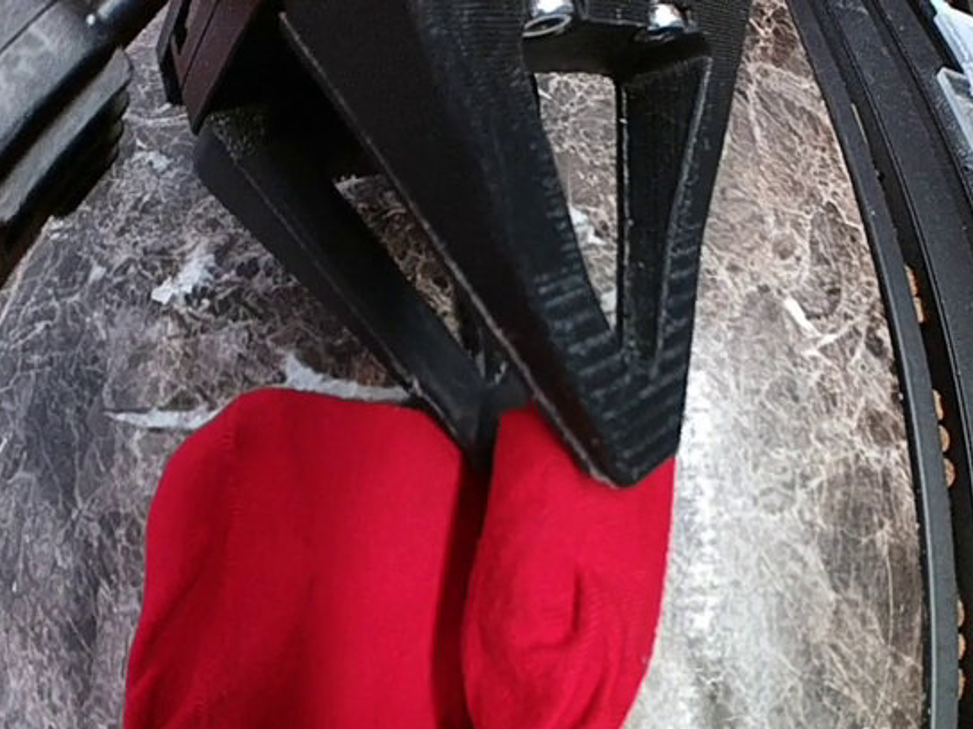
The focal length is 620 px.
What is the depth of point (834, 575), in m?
0.12
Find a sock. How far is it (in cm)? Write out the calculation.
Location: (565, 591)
Edge pixels: (464, 622), (649, 657)
Size in pixels = √((649 − 464)² + (657 − 622)²) = 188 px
Actual size ≈ 2.7 cm
Depth = focal length × actual size / size in pixels = 620 × 2.7 / 188 = 8.9 cm
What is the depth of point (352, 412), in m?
0.11
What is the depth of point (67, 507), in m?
0.11
